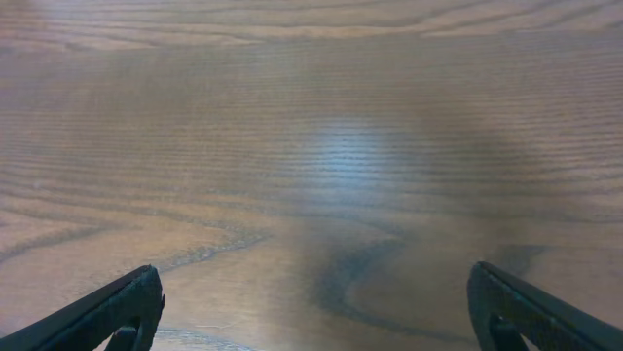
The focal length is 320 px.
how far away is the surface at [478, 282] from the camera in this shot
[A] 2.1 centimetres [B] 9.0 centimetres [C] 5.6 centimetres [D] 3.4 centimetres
B
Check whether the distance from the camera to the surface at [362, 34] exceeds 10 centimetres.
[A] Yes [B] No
A
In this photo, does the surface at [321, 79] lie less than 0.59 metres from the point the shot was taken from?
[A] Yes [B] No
A
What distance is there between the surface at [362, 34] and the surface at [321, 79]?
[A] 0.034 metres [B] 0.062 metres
B
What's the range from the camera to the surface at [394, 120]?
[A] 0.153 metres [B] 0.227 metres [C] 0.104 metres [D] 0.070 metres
B
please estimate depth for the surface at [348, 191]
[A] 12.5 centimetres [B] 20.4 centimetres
B
